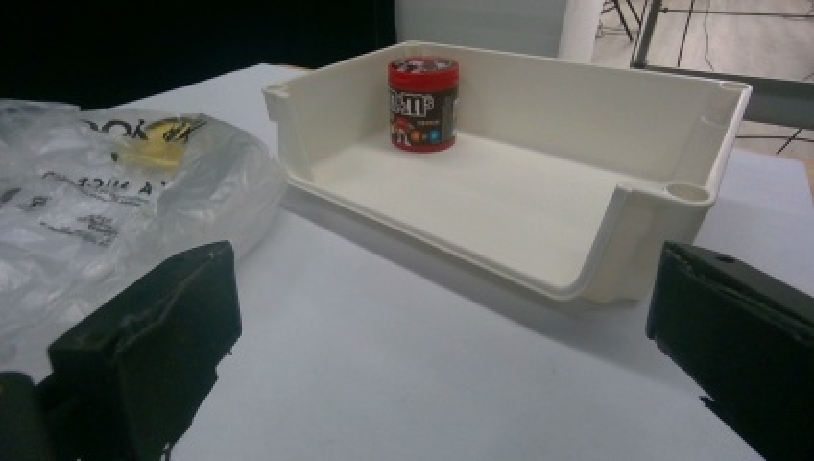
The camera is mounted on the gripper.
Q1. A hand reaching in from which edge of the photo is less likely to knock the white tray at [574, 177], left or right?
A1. left

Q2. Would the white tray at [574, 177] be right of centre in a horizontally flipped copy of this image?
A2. no

